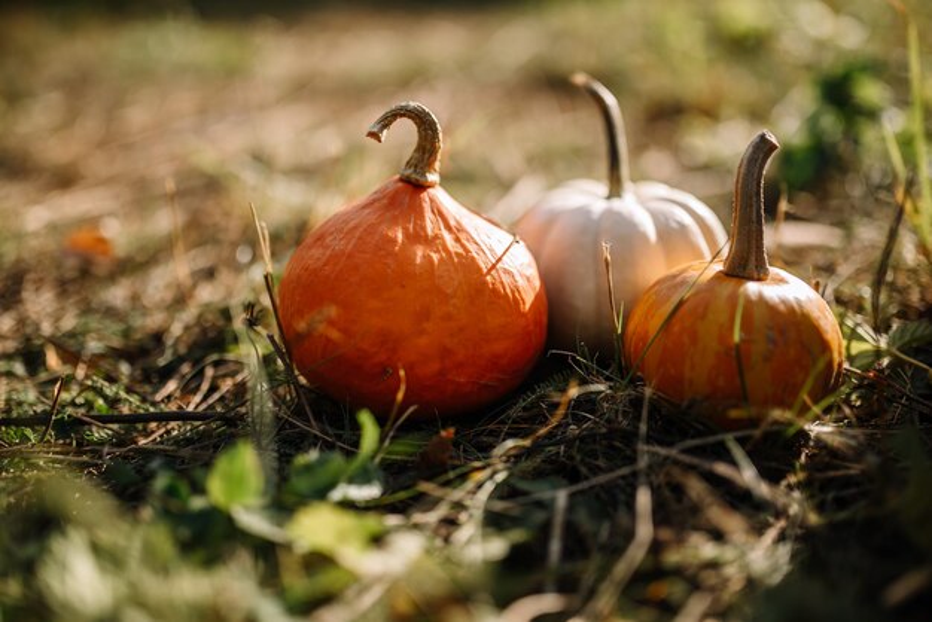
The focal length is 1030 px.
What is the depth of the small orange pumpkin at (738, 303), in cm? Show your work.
Edge pixels: (763, 130), (763, 418)
Real size ≈ 13.6 cm
Size in the image = 418 − 130 = 288 px
Distance = focal length × real size / size in the image = 1030 × 13.6 / 288 = 48.6 cm
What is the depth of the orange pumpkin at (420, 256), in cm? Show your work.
Edge pixels: (414, 102), (414, 414)
Real size ≈ 15.6 cm
Size in the image = 414 − 102 = 312 px
Distance = focal length × real size / size in the image = 1030 × 15.6 / 312 = 51.5 cm
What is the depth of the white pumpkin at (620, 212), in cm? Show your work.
Edge pixels: (572, 76), (722, 251)
Real size ≈ 12.8 cm
Size in the image = √((722 − 572)² + (251 − 76)²) = 230 px
Distance = focal length × real size / size in the image = 1030 × 12.8 / 230 = 57.3 cm
